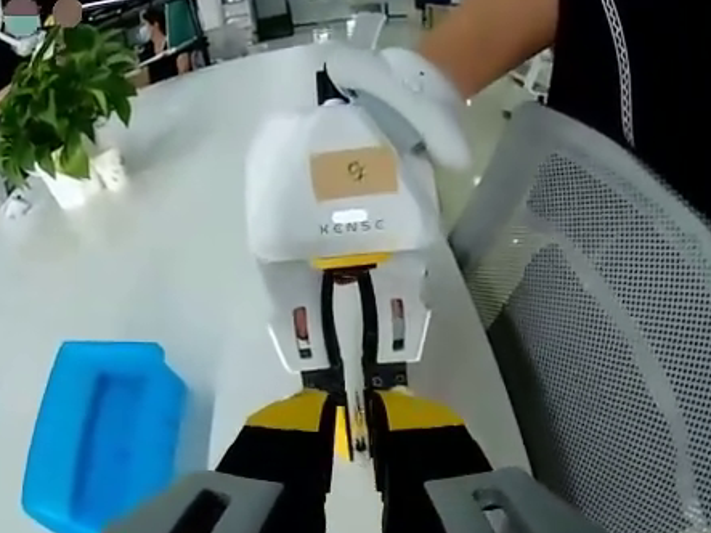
Prompt: Swinging the camera right or left: which one points it more away from the bare forearm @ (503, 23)?
Response: Left.

Prompt: Should a rope on the bare forearm be pulled rightwards to centre it in the frame?
Response: No.

Prompt: Splitting the image down the middle and listing items per half, on which half's list, left or right, does the blue container @ (108, 427) not appear?
Response: Right.

